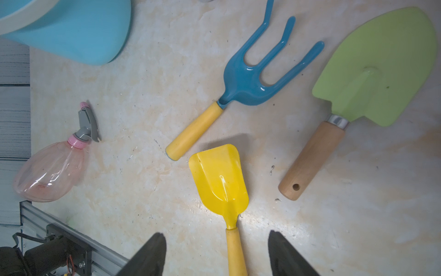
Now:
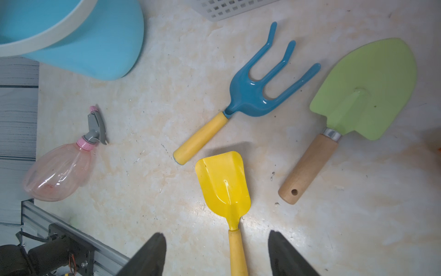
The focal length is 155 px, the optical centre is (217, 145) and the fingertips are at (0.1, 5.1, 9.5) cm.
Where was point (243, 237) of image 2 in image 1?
[241, 236]
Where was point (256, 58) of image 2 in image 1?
[252, 41]
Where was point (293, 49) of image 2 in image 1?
[293, 27]
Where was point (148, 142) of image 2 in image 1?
[141, 138]
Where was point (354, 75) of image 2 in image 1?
[363, 53]
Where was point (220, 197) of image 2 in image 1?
[217, 194]
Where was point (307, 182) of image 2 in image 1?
[310, 175]
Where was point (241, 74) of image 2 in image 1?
[235, 59]
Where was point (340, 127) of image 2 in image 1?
[347, 113]
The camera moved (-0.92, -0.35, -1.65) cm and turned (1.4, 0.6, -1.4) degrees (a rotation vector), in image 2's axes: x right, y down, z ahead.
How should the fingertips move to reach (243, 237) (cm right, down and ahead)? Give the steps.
Match in image 1: (241, 236)
Lens distortion: small
Without the rotation = (241, 236) rotated by (-1.4, -0.6, 1.4) degrees = (237, 242)
Parallax in x = 237 - 243 = -6 px, too small to triangulate
Depth ~ 21.9 cm
Right of the camera ~ 3.7 cm
Down from the camera ~ 12.1 cm
From the fingertips = (right, down, depth) - fingertips = (3.7, 12.1, 21.9) - (0.1, 5.1, 9.5) = (3.6, 7.0, 12.4) cm
Would closing now pinch that exact spot? no
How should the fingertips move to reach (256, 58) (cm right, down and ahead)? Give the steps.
Match in image 1: (252, 41)
Lens distortion: small
Without the rotation = (252, 41) rotated by (-1.4, -0.6, 1.4) degrees = (252, 47)
Parallax in y = 47 - 58 = -11 px
Pixels from centre = 47 - 145 = -98 px
Depth = (focal length * move down - pixels from centre * move ahead) / parallax = (155 * (-0.35) - (-98) * (-1.65)) / (-11) = (-54.25 - 161.7) / (-11) = -215.95 / (-11) = 19.6 cm
Right of the camera ~ 5.0 cm
Down from the camera ~ -10.3 cm
From the fingertips = (right, down, depth) - fingertips = (5.0, -10.3, 19.6) - (0.1, 5.1, 9.5) = (4.9, -15.4, 10.1) cm
Would closing now pinch that exact spot? no
